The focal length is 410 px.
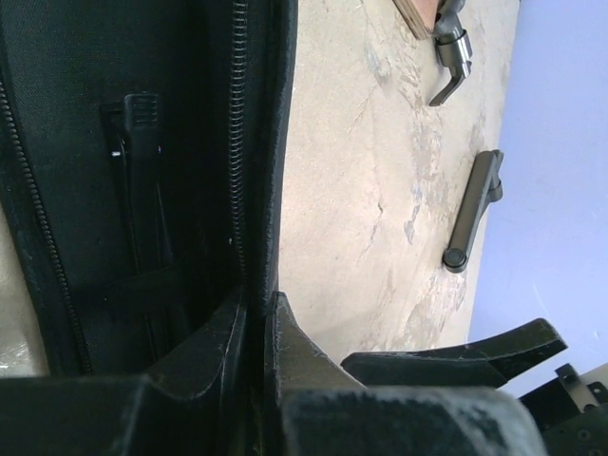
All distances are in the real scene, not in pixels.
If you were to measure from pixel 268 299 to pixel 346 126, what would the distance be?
19.2cm

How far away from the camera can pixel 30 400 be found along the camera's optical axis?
1.22 inches

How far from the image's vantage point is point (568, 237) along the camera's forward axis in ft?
2.181

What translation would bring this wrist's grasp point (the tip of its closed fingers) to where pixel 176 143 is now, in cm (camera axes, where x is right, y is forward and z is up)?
(-3.5, 1.2, 5.9)

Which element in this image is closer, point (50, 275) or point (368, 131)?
point (50, 275)

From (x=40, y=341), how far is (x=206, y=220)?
74mm

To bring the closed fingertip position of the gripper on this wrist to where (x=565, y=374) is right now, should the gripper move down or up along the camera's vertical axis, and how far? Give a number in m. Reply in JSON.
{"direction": "down", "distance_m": 0.055}

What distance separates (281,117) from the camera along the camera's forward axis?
0.132 metres

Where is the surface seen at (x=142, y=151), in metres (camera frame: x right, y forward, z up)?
(-0.060, 0.150, 0.029)

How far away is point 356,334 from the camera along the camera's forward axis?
1.117ft

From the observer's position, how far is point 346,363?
9.64 inches

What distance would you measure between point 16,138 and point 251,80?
0.242 feet

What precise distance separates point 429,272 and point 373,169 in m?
0.200

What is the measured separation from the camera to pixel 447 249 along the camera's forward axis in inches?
20.36

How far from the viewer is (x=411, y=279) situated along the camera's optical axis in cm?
43.6

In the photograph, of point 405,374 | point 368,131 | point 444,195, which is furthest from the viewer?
point 444,195

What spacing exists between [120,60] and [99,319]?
9.4cm

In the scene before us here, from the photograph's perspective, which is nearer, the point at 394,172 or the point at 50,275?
the point at 50,275

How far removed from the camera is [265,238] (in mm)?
131

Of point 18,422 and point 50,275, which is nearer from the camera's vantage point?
point 18,422

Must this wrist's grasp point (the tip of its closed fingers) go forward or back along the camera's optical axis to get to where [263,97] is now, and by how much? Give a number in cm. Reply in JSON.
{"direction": "back", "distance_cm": 1.9}

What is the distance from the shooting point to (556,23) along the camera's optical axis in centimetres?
72.4

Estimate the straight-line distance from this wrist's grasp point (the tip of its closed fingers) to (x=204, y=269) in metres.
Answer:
0.037

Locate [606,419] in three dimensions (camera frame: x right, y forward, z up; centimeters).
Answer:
(14.2, 19.7, -9.0)

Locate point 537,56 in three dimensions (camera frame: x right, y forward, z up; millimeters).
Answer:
(406, 731, 300)

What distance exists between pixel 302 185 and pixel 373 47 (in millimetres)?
133

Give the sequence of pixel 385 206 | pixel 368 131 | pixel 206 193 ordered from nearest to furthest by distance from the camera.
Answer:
pixel 206 193, pixel 368 131, pixel 385 206
